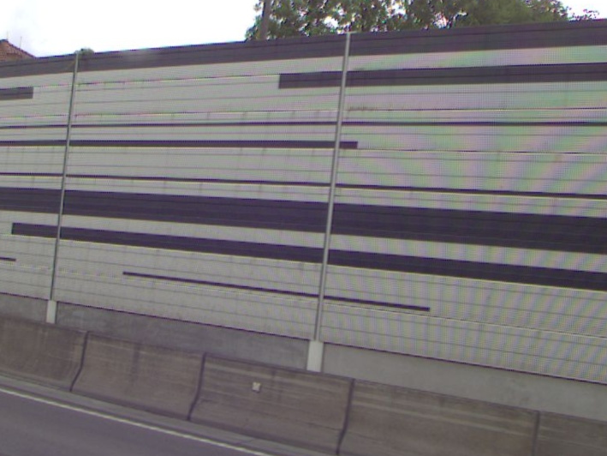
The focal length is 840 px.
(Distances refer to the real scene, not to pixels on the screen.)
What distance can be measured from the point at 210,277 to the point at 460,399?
14.9 feet

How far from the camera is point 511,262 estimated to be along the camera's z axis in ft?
34.2

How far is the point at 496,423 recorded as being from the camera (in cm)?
888

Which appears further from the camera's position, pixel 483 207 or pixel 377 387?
pixel 483 207

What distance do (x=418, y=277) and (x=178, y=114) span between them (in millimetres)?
4531

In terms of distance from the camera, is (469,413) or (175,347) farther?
(175,347)

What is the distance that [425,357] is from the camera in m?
10.7

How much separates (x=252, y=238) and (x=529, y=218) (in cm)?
379

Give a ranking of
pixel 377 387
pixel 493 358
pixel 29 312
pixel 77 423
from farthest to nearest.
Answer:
pixel 29 312, pixel 493 358, pixel 377 387, pixel 77 423

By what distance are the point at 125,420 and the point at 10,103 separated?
7.35 metres

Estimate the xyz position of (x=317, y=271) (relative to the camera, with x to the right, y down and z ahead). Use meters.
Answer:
(0.16, 0.56, 11.47)

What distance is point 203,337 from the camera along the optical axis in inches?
483

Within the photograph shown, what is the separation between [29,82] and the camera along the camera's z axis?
14600 millimetres

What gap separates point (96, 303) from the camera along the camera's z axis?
13.3 m

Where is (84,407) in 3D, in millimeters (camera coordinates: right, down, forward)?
(-2743, 2156, 10220)

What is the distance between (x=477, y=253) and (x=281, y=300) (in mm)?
2734

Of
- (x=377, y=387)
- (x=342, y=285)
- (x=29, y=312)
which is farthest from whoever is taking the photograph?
(x=29, y=312)

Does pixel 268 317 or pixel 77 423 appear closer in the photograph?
pixel 77 423

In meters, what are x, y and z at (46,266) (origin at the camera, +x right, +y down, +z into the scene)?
(-4.36, 0.61, 13.94)

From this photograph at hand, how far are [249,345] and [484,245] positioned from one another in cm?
354

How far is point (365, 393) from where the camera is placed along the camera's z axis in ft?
31.1

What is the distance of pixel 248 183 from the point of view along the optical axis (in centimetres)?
1211

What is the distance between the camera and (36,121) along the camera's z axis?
14.4 meters
